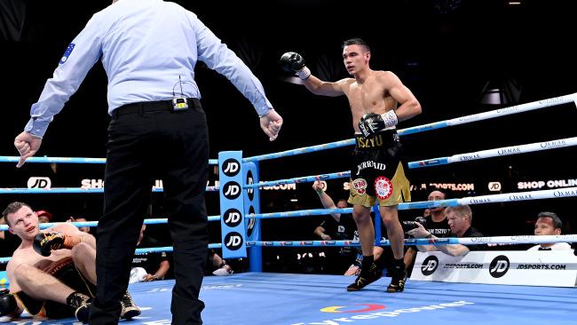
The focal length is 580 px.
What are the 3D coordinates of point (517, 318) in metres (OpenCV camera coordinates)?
(0.80, 0.54, 2.02)

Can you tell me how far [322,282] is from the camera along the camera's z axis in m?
3.47

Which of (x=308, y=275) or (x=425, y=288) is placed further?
(x=308, y=275)

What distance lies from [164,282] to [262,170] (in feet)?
19.8

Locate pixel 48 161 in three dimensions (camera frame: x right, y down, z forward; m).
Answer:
(-1.53, -0.01, 3.73)

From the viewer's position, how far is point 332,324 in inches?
78.1

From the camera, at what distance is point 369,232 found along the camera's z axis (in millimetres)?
3162

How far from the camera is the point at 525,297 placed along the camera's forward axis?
8.20 ft

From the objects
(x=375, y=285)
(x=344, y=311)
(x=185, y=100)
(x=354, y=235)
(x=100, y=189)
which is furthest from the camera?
(x=354, y=235)

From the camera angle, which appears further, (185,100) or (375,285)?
(375,285)

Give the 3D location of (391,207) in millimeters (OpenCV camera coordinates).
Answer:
(527, 230, 2998)

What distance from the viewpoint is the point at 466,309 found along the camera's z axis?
2234 millimetres

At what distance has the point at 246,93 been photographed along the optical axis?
181cm

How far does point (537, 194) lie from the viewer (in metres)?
2.57

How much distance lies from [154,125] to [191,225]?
30cm

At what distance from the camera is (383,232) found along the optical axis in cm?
593

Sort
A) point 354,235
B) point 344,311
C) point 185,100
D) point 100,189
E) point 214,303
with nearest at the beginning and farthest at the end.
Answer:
1. point 185,100
2. point 344,311
3. point 214,303
4. point 100,189
5. point 354,235

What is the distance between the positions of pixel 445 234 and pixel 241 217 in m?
1.50

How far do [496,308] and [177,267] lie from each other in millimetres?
1291

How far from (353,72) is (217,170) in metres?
5.53

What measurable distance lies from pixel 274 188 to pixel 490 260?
6.51 meters

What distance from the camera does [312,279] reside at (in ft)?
12.2

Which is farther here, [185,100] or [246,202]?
[246,202]
